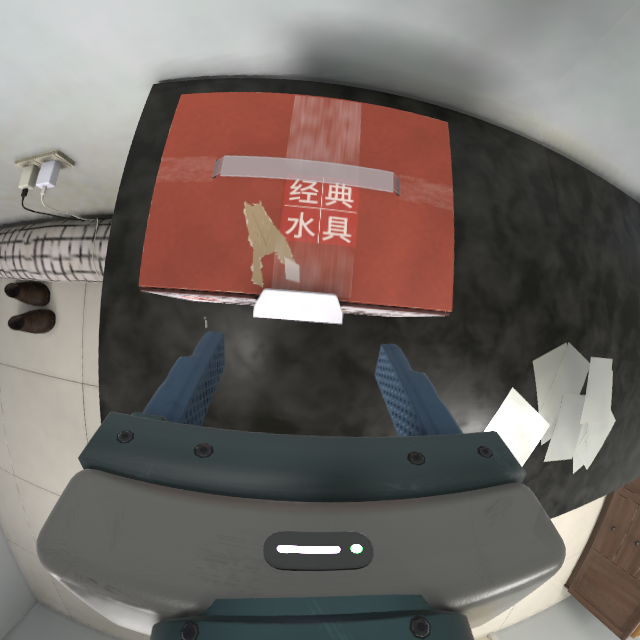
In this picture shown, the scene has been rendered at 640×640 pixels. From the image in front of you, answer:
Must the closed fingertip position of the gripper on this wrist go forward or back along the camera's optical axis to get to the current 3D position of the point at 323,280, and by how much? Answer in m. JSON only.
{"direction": "forward", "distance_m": 0.026}

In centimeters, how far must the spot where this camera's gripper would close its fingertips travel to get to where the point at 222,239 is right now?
8.7

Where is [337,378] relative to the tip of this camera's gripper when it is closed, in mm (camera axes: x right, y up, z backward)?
(27, -41, -153)

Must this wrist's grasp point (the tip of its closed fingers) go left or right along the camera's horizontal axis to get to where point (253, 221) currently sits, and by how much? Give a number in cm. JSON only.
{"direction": "left", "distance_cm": 3.2}

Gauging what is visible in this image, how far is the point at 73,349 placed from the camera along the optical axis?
976mm

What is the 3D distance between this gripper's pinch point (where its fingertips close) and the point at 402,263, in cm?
8.8

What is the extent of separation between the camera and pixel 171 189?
179mm

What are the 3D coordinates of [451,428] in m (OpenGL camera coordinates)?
(0.046, -0.038, -0.099)

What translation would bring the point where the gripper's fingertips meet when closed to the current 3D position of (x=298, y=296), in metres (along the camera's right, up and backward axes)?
(-0.003, 0.032, -0.018)

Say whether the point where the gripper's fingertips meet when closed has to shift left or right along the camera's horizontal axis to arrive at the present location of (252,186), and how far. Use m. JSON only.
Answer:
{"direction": "left", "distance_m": 0.033}

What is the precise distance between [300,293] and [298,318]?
17mm

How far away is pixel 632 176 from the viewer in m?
0.32

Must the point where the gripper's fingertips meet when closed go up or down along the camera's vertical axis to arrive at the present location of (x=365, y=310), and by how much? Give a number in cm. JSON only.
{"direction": "up", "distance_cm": 2.5}

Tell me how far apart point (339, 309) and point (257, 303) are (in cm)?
4.9

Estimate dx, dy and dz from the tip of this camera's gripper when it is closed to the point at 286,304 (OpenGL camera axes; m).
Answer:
(-0.010, 0.027, -0.020)

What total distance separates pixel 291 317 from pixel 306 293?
1.8 centimetres

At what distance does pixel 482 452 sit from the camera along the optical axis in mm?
70

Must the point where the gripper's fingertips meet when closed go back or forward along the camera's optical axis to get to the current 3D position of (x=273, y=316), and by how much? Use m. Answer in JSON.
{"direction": "forward", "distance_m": 0.024}

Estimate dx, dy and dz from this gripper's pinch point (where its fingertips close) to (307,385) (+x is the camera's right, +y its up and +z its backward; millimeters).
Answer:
(-3, -48, -150)

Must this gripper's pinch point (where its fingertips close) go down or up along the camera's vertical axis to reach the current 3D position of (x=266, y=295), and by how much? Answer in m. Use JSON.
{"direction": "up", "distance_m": 0.032}
